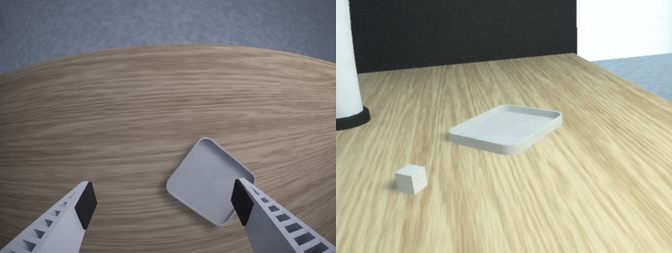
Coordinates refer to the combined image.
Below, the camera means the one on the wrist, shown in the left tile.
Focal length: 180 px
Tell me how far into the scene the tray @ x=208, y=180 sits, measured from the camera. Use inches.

13.3

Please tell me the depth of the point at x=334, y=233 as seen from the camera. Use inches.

13.7

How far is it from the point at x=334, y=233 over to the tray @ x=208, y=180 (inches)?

22.8

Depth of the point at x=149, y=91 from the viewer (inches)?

13.9

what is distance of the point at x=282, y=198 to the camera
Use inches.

13.7

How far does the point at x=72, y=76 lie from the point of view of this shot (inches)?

13.5

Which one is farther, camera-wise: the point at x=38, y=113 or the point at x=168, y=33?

point at x=168, y=33

